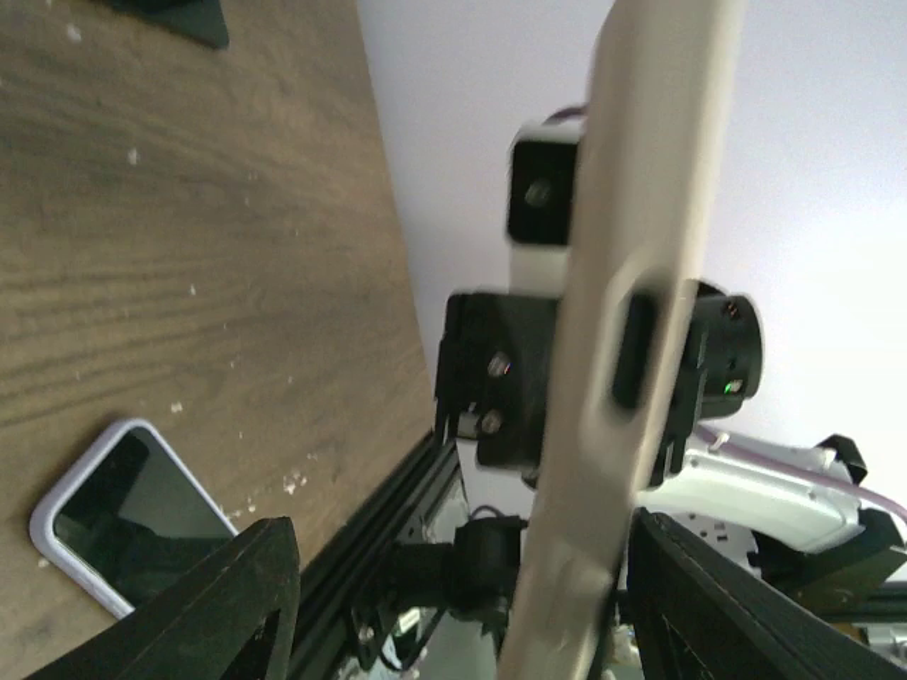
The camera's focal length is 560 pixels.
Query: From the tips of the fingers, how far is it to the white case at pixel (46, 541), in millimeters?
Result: Something like 234 millimeters.
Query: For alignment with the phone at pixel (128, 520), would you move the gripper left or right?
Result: It's left for the phone at pixel (128, 520).
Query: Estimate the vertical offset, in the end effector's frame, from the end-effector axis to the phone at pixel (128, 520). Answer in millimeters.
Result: The up/down offset of the phone at pixel (128, 520) from the tool axis, in gripper coordinates, is 124 millimeters down.
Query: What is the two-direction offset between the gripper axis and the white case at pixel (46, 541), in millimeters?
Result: It's 179 millimeters to the left and 106 millimeters down.
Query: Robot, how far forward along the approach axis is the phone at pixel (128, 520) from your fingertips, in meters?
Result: Approximately 0.141 meters.
